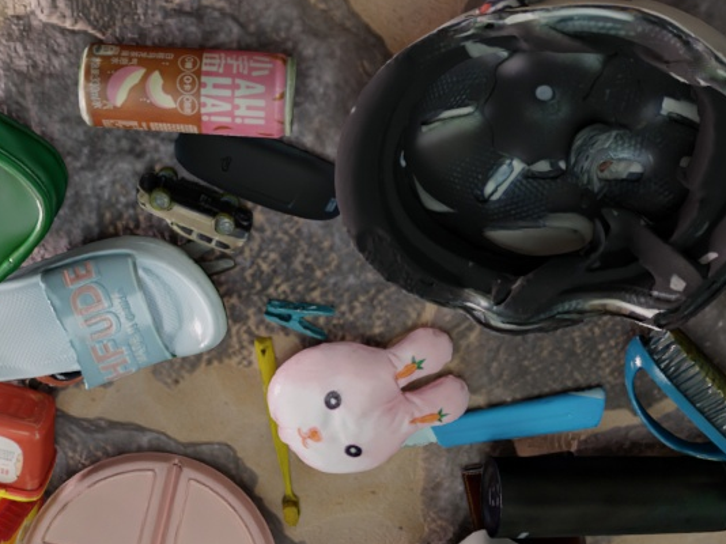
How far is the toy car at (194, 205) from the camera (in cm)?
93.2
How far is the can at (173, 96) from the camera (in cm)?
87.1
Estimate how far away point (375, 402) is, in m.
0.99
